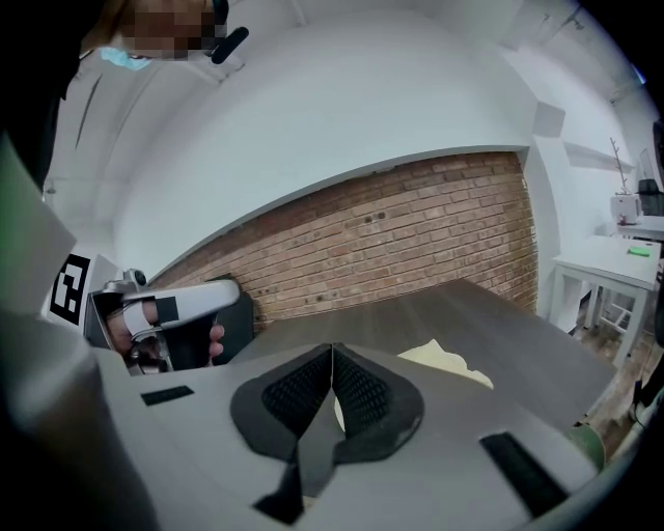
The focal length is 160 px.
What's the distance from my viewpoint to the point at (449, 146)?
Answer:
Approx. 19.7 in
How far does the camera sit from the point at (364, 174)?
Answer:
Approx. 28.7 in
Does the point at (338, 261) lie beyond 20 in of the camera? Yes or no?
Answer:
Yes
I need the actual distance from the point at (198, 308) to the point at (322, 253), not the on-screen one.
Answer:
Approx. 29.6 in
